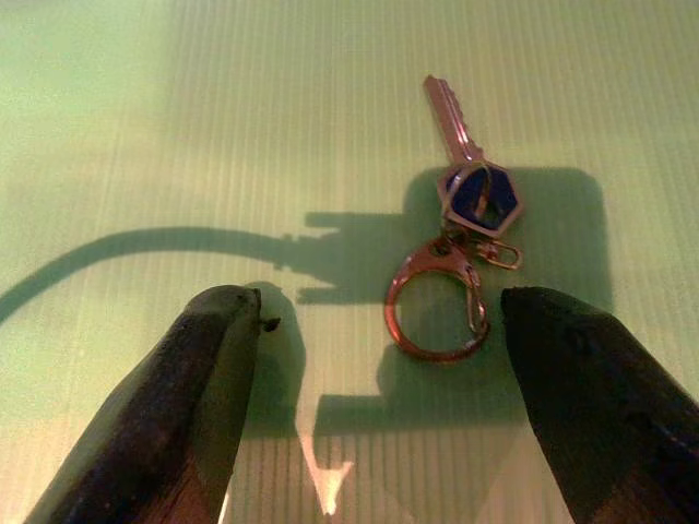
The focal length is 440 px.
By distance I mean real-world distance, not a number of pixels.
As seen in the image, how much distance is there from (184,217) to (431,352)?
0.07 meters

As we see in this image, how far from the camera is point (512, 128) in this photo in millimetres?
117

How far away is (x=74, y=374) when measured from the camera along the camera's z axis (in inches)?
4.08

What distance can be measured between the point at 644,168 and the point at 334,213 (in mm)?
82

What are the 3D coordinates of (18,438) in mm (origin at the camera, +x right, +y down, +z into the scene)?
(-74, 41, 100)

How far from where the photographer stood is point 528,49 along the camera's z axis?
4.85 inches

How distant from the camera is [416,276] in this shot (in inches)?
4.29

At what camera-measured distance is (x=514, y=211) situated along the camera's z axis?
0.350 ft

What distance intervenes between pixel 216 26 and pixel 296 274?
7.9 cm

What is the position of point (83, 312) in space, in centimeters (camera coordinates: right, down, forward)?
(-6.4, 1.3, 10.8)

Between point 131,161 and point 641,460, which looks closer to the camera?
point 641,460

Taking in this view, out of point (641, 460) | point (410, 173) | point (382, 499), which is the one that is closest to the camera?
point (641, 460)

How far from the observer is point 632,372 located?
0.07m

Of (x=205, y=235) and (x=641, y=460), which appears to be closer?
(x=641, y=460)

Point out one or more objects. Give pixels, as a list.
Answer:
- round metal ring (435,305)

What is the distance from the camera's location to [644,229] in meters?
0.11

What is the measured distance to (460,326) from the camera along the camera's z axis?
10.5cm

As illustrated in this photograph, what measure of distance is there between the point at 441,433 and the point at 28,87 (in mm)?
143
